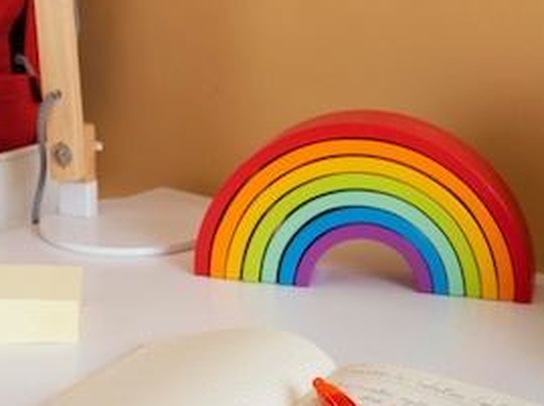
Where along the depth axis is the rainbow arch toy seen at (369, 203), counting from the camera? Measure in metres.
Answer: 1.38
